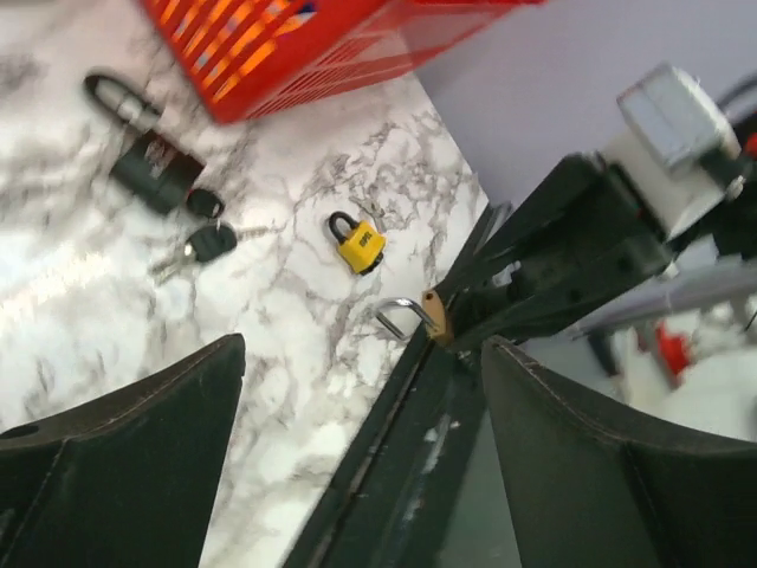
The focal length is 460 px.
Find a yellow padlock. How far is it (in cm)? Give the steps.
Position in the image: (361, 245)
Edge pixels: (330, 215), (378, 263)
Size in the image = √((378 - 330)² + (263 - 215)²) = 68 px
Physical size ≈ 7.0 cm
Depth = focal length × physical size / size in the image = 460 × 7.0 / 68 = 47.4 cm
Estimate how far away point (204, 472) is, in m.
0.118
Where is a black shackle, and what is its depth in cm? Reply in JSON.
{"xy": [337, 215], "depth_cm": 48.8}
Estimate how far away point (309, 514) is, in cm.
36.3
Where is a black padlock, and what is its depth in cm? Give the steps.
Position in the image: (156, 170)
Edge pixels: (86, 77), (182, 203)
Size in the image = √((182 - 86)² + (203 - 77)²) = 158 px
Physical size ≈ 11.9 cm
Depth = focal length × physical size / size in the image = 460 × 11.9 / 158 = 34.6 cm
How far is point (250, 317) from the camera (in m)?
0.383
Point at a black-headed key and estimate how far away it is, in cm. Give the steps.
Position in the image: (211, 241)
Edge pixels: (153, 272), (233, 230)
Size in the image = √((233 - 153)² + (272 - 230)²) = 90 px
Physical size ≈ 7.0 cm
Depth = focal length × physical size / size in the image = 460 × 7.0 / 90 = 35.8 cm
